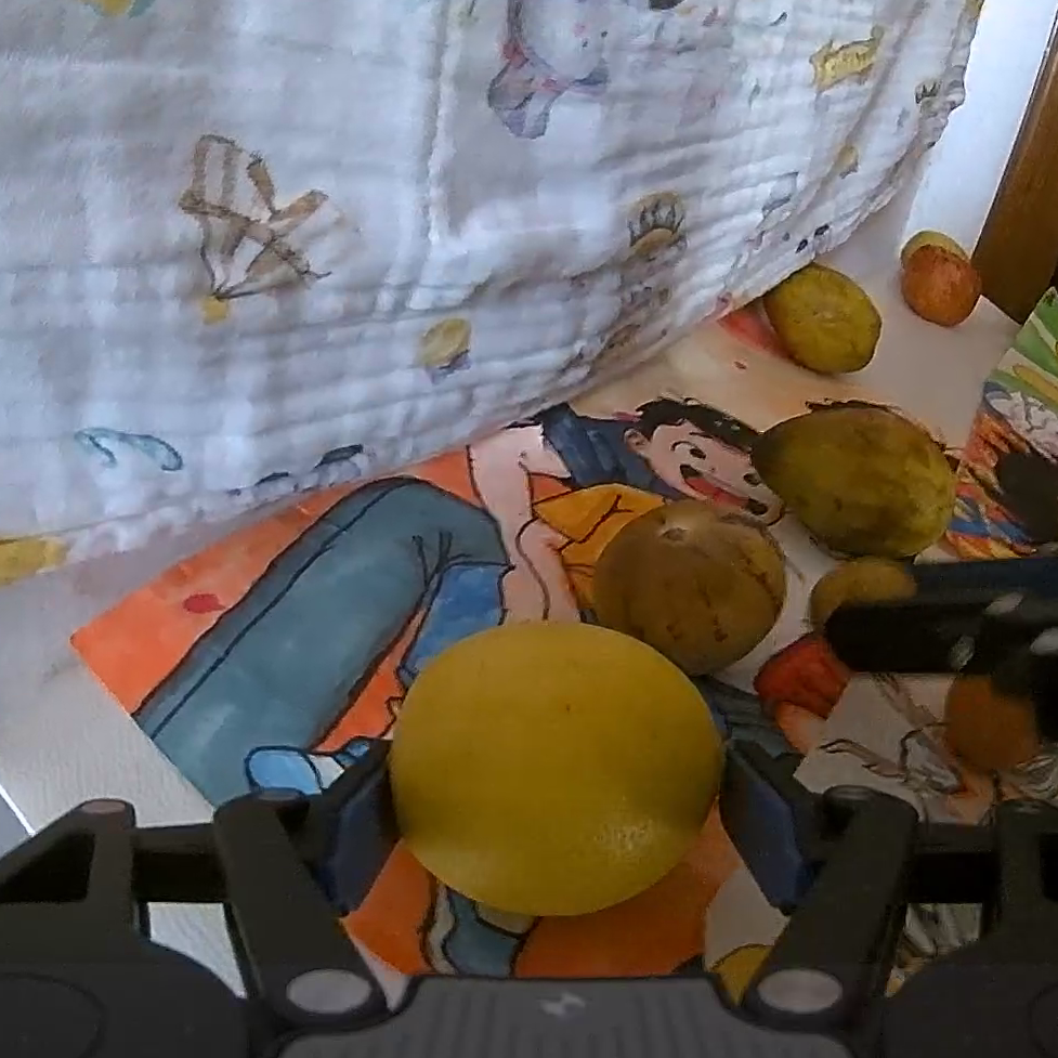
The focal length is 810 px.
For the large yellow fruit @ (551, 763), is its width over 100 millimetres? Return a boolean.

false

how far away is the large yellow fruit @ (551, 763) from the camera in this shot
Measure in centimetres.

11.8 centimetres

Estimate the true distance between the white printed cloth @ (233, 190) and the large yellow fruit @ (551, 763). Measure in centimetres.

10.9 centimetres

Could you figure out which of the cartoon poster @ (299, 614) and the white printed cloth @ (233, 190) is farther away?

the cartoon poster

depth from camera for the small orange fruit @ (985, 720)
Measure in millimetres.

202 millimetres

